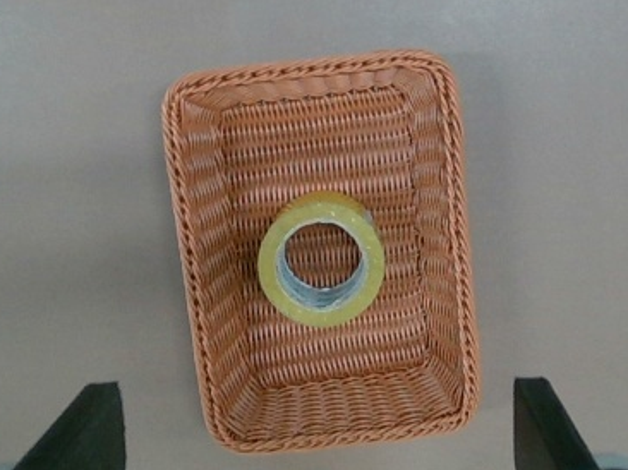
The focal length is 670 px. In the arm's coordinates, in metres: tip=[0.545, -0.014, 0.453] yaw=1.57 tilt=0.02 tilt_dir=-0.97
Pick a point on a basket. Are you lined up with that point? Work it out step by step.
Basket: pixel (364, 126)
Spot straight below the gripper: (356, 151)
Offset right in the image ≈ 0.008 m
Offset up in the image ≈ 0.023 m
Image right, in the arm's axes = (cos(yaw), sin(yaw)) = (cos(1.57), sin(1.57)) = (0.001, 1.000)
Image up, in the arm's axes = (-sin(yaw), cos(yaw)) = (-1.000, 0.001)
Move = offset right × image right + offset up × image up = 0.008 × (0.001, 1.000) + 0.023 × (-1.000, 0.001) = (-0.023, 0.008) m
Goal = tip + move = (0.545, -0.014) + (-0.023, 0.008) = (0.522, -0.006) m
Length of the move = √((-0.023)² + 0.008²) = 0.024 m
Lined up (within 0.02 m)? 0.024 ≥ 0.02, so no
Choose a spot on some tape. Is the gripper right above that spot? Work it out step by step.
Tape: pixel (333, 306)
Spot straight below the gripper: (356, 151)
Offset right in the image ≈ -0.020 m
Offset up in the image ≈ -0.129 m
Image right, in the arm's axes = (cos(yaw), sin(yaw)) = (cos(1.57), sin(1.57)) = (0.001, 1.000)
Image up, in the arm's axes = (-sin(yaw), cos(yaw)) = (-1.000, 0.001)
Move = offset right × image right + offset up × image up = -0.020 × (0.001, 1.000) + (-0.129) × (-1.000, 0.001) = (0.129, -0.020) m
Goal = tip + move = (0.545, -0.014) + (0.129, -0.020) = (0.674, -0.034) m
Length of the move = √(0.129² + (-0.020)²) = 0.131 m
Lined up (within 0.02 m)? 0.131 ≥ 0.02, so no
